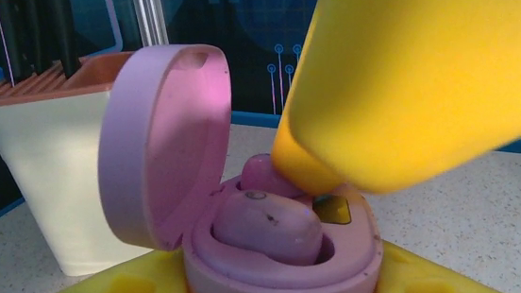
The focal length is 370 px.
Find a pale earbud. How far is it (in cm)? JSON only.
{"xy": [275, 226], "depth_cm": 6.5}
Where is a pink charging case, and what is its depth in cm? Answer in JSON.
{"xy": [166, 124], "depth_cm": 7.2}
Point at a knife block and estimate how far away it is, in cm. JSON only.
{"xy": [44, 120], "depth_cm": 30.6}
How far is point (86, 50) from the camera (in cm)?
64.2
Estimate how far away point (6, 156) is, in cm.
32.0
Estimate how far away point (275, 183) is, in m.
0.086
